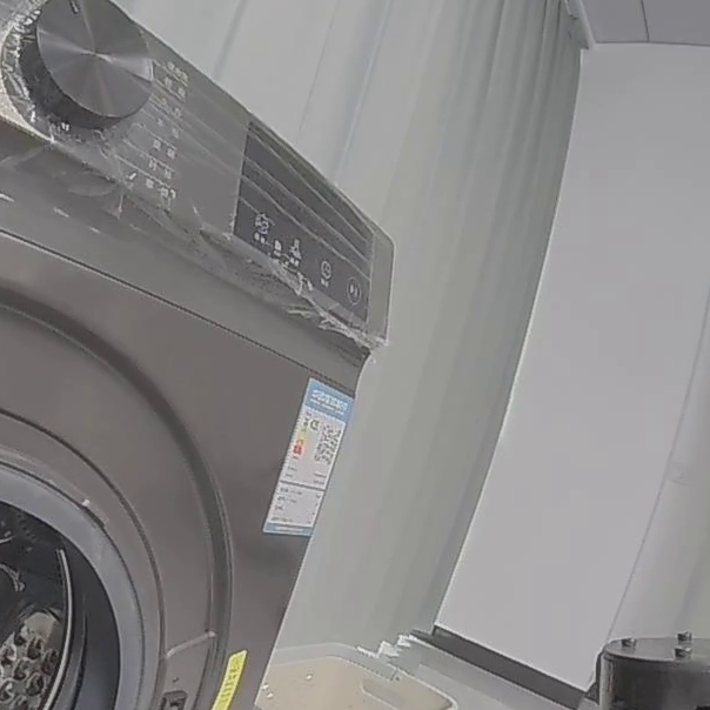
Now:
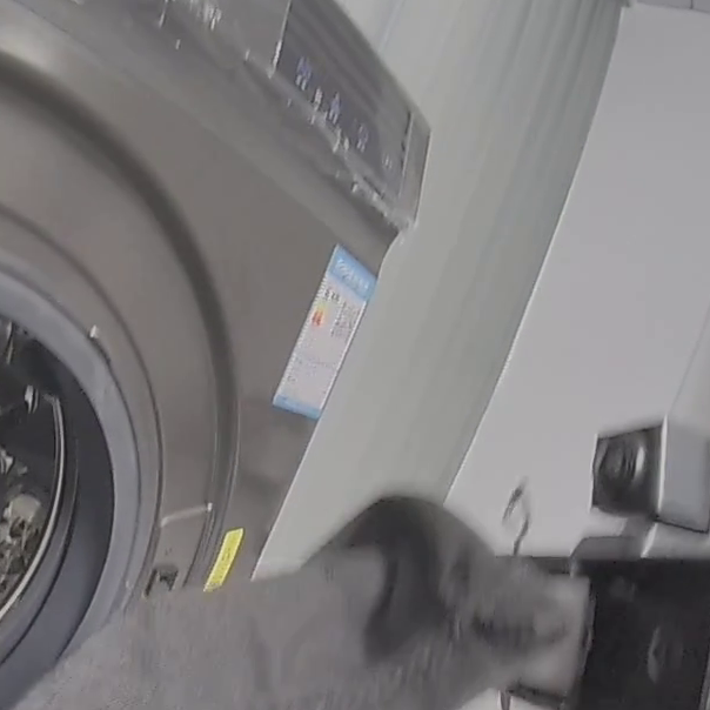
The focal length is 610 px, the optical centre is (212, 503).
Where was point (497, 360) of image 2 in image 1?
[497, 416]
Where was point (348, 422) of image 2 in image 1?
[354, 497]
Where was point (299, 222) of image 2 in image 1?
[271, 367]
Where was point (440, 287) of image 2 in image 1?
[431, 354]
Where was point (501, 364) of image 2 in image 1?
[501, 420]
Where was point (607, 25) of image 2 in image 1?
[567, 70]
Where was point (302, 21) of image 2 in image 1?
[256, 176]
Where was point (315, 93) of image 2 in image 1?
[275, 244]
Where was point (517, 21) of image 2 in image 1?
[479, 86]
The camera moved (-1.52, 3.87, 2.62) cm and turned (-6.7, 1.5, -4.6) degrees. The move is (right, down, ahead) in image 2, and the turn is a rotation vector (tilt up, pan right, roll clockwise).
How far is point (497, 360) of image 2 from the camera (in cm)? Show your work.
Same point in image 1: (497, 416)
Lens distortion: too large to triangulate
Estimated depth ≈ 227.8 cm
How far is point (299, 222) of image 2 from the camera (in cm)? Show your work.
Same point in image 1: (271, 367)
Lens distortion: too large to triangulate
Estimated depth ≈ 33.8 cm
